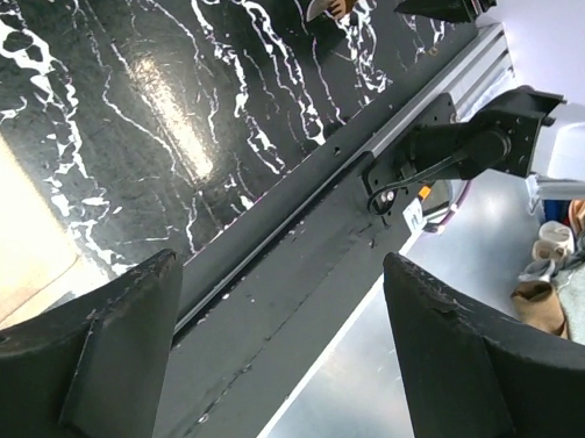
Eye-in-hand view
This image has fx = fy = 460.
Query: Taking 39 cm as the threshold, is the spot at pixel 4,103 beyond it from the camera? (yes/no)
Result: no
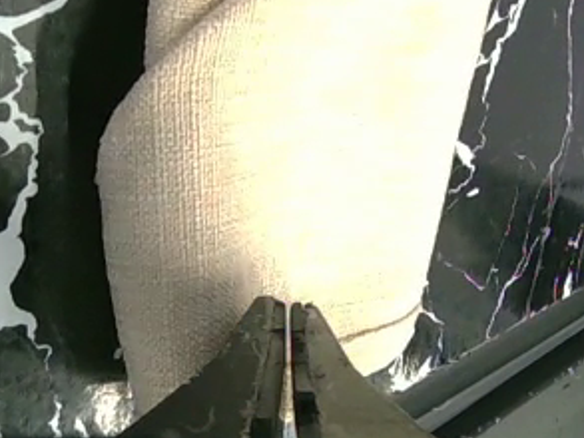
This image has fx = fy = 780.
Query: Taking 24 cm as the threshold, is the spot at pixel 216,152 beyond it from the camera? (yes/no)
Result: no
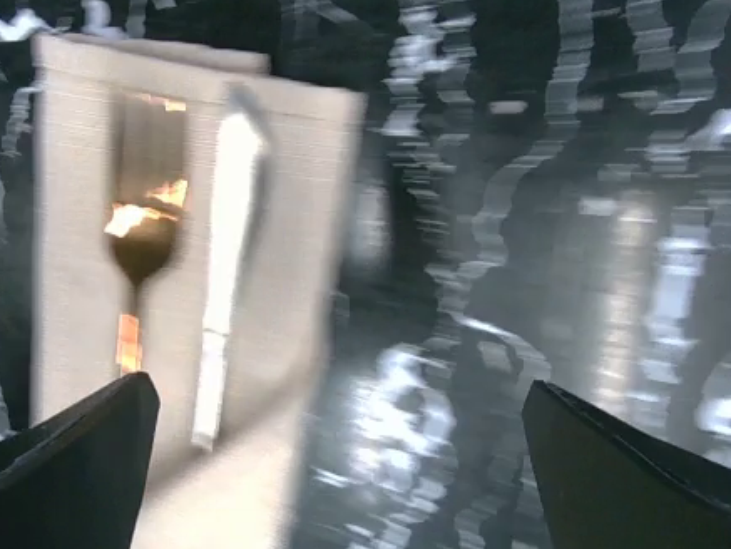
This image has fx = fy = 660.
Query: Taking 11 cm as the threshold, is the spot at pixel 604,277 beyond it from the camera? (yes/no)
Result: yes
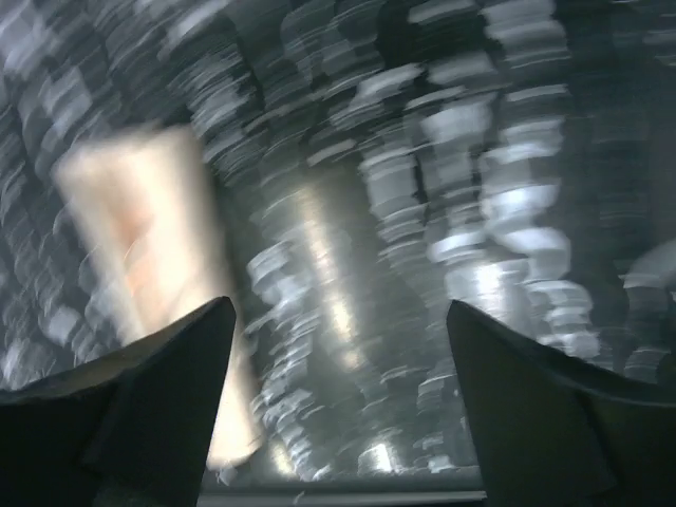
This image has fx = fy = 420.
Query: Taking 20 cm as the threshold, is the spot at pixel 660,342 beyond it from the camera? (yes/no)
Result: yes
